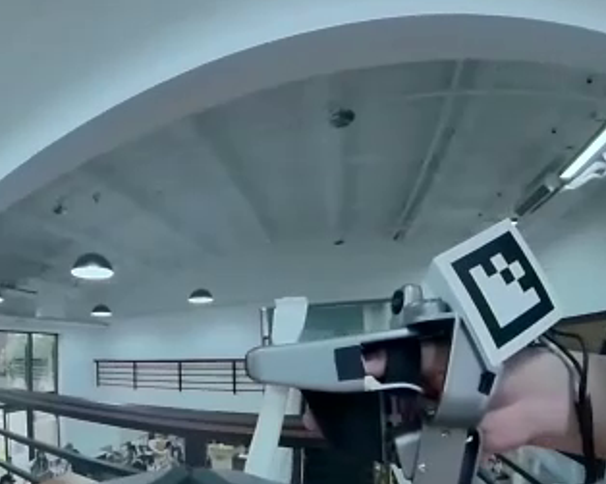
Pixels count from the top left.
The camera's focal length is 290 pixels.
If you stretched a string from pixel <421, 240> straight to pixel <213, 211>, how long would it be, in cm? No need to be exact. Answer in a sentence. The segment joining pixel <421, 240> and pixel <213, 211> has a length of 454 cm.
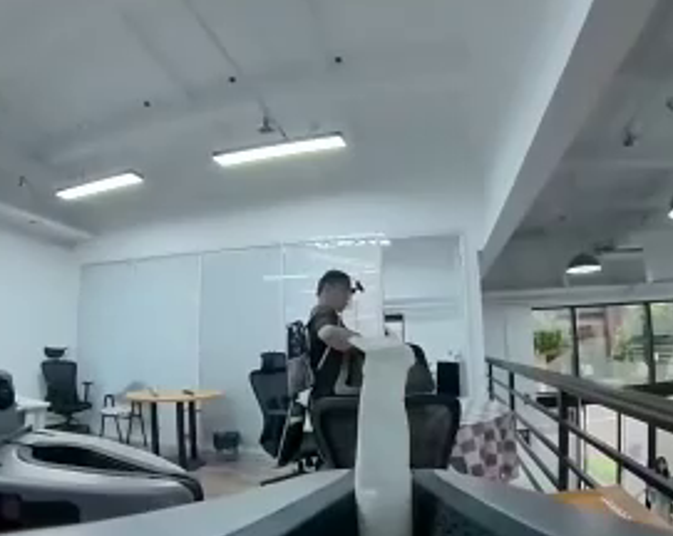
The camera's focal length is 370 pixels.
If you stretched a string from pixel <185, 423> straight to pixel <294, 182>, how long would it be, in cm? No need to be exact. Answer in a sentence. The segment joining pixel <185, 423> and pixel <294, 182> has a length of 299 cm.
